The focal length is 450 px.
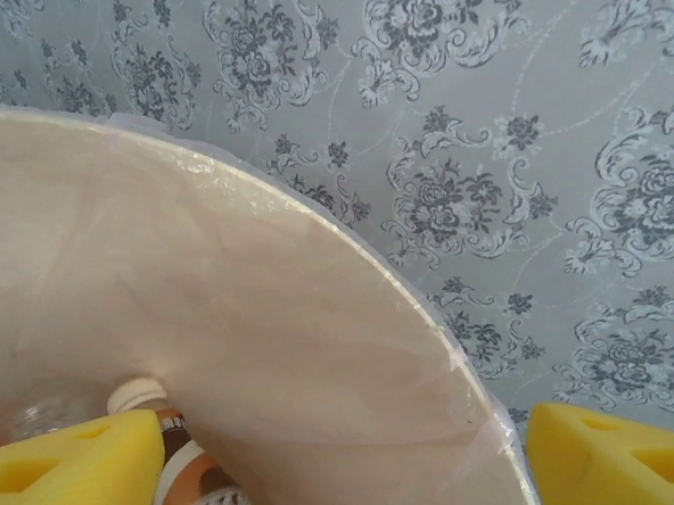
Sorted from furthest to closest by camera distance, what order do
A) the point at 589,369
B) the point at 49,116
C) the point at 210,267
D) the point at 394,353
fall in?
1. the point at 589,369
2. the point at 210,267
3. the point at 394,353
4. the point at 49,116

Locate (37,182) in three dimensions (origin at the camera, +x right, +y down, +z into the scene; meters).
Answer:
(-0.098, -0.023, 0.145)

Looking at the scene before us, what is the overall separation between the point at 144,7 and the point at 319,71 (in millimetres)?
107

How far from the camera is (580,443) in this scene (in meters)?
0.073

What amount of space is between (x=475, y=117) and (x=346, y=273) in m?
0.083

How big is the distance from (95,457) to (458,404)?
0.378 feet

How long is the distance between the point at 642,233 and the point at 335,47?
14.4 centimetres

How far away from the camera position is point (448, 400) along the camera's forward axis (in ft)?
0.505

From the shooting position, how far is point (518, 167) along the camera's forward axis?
0.179 m

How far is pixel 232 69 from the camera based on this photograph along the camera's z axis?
0.224 metres

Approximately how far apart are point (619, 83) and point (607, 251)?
0.067 m

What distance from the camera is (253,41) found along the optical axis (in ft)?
0.685

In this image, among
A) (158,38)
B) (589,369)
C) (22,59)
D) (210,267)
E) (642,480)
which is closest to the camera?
(642,480)

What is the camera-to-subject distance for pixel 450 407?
154 millimetres

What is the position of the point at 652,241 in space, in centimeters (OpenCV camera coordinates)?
(12.1, -0.4, 16.8)

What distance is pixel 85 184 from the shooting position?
151 mm

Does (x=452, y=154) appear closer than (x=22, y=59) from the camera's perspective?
Yes

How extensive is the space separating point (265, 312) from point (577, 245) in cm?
13.5

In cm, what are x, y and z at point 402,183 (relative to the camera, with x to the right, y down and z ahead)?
(3.1, -3.3, 21.1)

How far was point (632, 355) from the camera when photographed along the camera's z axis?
20.0 centimetres

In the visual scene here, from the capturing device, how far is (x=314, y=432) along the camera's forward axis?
0.679 ft

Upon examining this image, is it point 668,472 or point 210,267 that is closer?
point 668,472

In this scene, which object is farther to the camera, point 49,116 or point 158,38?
point 158,38
